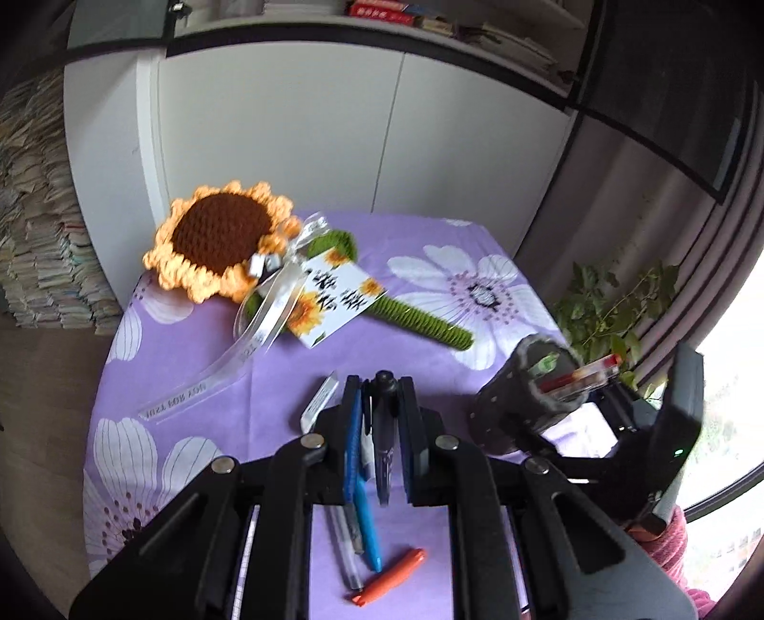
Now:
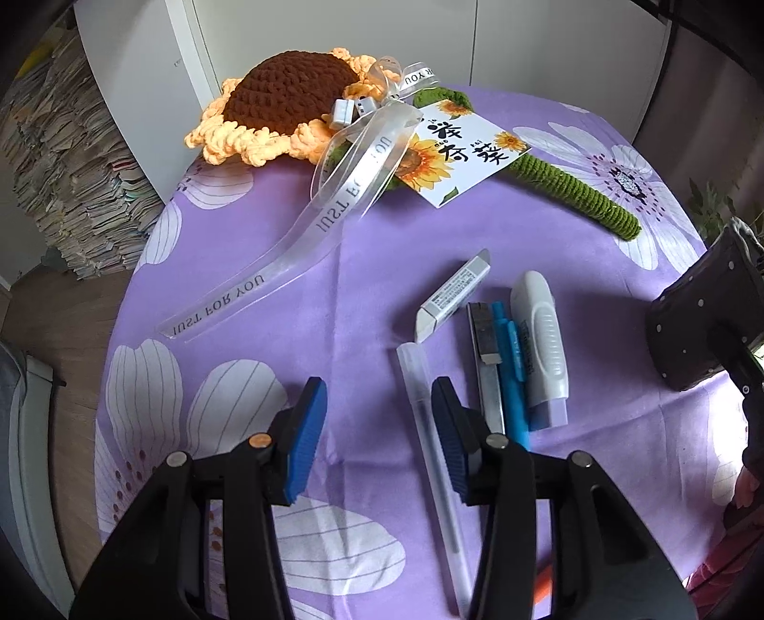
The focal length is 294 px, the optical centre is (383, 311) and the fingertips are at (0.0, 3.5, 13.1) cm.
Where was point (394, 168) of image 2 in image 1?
[286, 318]
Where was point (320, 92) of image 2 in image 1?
[242, 242]
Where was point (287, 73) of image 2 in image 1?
[220, 222]
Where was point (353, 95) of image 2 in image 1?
[264, 247]
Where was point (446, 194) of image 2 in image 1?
[316, 338]
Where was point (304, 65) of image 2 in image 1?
[233, 214]
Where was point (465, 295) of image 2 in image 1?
[324, 404]
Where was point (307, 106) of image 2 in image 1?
[233, 254]
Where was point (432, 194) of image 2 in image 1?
[308, 338]
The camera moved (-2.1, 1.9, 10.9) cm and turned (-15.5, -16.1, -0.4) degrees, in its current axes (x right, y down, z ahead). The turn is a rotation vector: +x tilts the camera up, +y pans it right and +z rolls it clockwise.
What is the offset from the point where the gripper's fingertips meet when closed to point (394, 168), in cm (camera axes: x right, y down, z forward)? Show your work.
Match in image 1: (286, 318)
Lens distortion: too large to triangulate
Depth ≈ 14.9 cm
Right of the camera ≈ 0.6 cm
Down from the camera ≈ -7.9 cm
Offset = (right, down, depth) - fingertips = (0.6, -7.9, 14.9) - (0.0, 3.5, 13.1) = (0.6, -11.4, 1.8) cm
Between the fingers? no
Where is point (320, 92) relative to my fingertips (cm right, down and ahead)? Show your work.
Match in image 1: (242, 242)
Lens distortion: too large to triangulate
Depth ≈ 18.4 cm
Right of the camera ≈ -5.1 cm
Down from the camera ≈ -17.7 cm
Offset = (right, down, depth) - fingertips = (-5.1, -17.7, 18.4) - (0.0, 3.5, 13.1) = (-5.1, -21.2, 5.3) cm
Between the fingers? no
